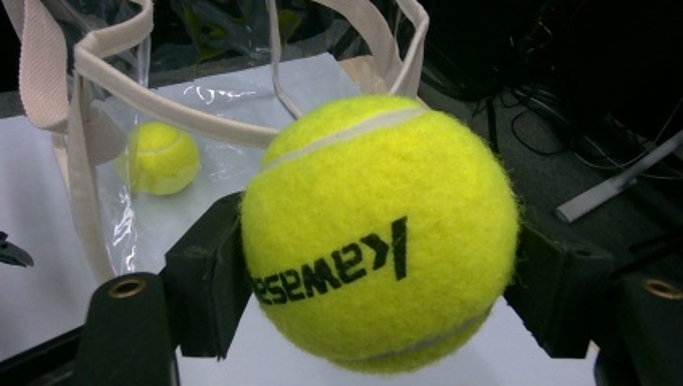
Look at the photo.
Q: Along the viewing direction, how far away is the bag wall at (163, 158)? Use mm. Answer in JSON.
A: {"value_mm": 295}
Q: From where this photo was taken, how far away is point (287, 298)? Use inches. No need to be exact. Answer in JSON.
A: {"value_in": 3}
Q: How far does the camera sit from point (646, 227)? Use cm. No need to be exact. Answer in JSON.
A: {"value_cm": 133}
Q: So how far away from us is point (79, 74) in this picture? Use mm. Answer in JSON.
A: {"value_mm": 134}
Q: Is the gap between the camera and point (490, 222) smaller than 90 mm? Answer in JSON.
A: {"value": true}
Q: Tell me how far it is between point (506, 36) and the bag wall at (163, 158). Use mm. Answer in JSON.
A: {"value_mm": 1528}
